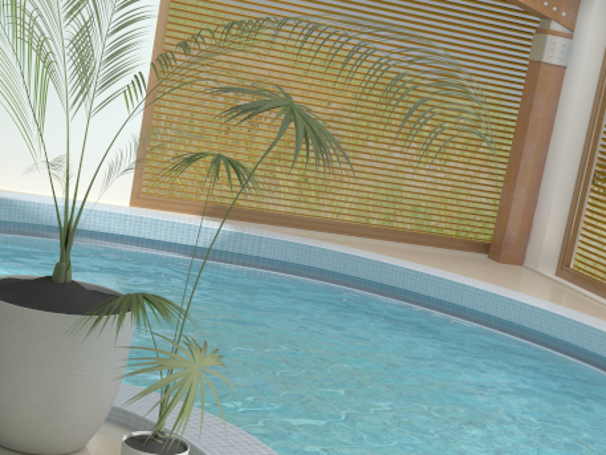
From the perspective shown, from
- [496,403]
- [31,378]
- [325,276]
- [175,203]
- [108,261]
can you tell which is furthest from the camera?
[175,203]

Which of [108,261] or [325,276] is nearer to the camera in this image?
[108,261]

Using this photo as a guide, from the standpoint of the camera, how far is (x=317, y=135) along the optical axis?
3.95 m

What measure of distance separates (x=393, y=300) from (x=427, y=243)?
2.19 m

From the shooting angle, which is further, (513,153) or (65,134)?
(513,153)

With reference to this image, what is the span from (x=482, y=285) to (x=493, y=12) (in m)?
3.81

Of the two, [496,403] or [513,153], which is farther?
[513,153]

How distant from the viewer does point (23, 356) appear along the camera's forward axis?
15.4 ft

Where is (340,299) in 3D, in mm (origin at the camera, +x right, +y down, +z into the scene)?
(335, 645, 10545)

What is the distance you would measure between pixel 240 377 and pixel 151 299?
10.6 feet

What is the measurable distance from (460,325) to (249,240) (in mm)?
2198

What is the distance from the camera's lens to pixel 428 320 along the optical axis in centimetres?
1031

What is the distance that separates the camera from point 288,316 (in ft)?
31.1

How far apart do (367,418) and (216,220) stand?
529 centimetres

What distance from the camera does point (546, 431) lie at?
7.47 m

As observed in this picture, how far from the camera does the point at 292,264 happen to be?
11291 mm

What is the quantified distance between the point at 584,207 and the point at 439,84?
909 centimetres

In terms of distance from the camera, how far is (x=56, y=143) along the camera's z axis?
37.7 ft

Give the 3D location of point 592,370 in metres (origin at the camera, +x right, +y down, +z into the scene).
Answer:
(2.36, 1.17, 9.47)

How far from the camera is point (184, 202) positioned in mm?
12133

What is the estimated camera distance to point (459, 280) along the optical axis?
1063cm

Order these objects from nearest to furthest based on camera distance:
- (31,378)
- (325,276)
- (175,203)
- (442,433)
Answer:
1. (31,378)
2. (442,433)
3. (325,276)
4. (175,203)

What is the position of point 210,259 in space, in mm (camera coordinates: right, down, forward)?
(-882, 308, 11273)
